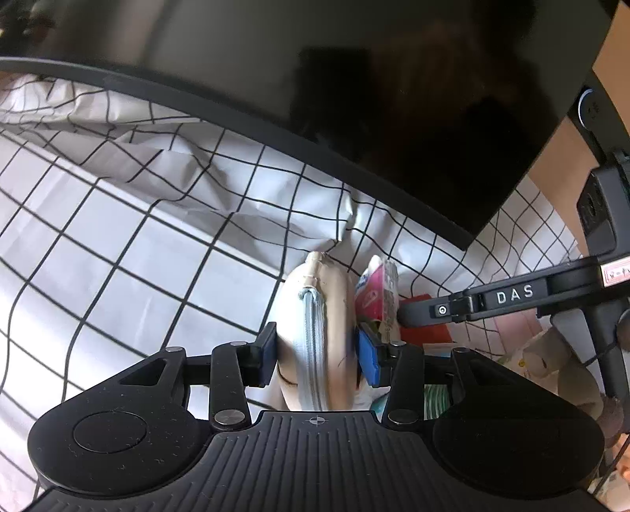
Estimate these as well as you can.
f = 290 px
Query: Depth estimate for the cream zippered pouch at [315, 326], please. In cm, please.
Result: About 12.5 centimeters.
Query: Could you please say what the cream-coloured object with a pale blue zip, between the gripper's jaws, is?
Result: A zippered pouch.
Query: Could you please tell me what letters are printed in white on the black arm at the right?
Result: The white letters on the black arm read "DAS".
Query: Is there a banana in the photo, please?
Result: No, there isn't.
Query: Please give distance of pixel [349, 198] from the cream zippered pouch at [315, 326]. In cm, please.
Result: About 18.5 centimeters.
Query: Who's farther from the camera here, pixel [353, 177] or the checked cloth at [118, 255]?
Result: Pixel [353, 177].
